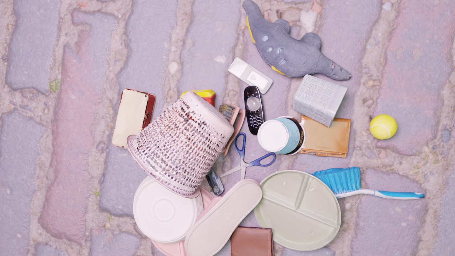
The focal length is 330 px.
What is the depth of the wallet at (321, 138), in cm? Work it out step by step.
Opposite edges: (300, 122), (350, 122)
Actual size parallel to the image plane ≈ 13.6 cm
Size in pixels = 350 − 300 = 50 px
Distance = focal length × actual size / size in pixels = 330 × 13.6 / 50 = 89.8 cm
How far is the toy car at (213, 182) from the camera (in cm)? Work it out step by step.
Opposite edges: (210, 168), (221, 194)
Actual size parallel to the image plane ≈ 7.8 cm
Size in pixels = √((221 − 210)² + (194 − 168)²) = 28 px
Distance = focal length × actual size / size in pixels = 330 × 7.8 / 28 = 91.9 cm
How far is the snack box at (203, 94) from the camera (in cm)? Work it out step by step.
Opposite edges: (179, 96), (214, 105)
Actual size parallel to the image plane ≈ 10.0 cm
Size in pixels = √((214 − 179)² + (105 − 96)²) = 36 px
Distance = focal length × actual size / size in pixels = 330 × 10.0 / 36 = 91.7 cm
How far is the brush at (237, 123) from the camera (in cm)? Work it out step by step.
Opposite edges: (222, 103), (226, 155)
Actual size parallel to the image plane ≈ 14.4 cm
Size in pixels = √((226 − 222)² + (155 − 103)²) = 52 px
Distance = focal length × actual size / size in pixels = 330 × 14.4 / 52 = 91.4 cm
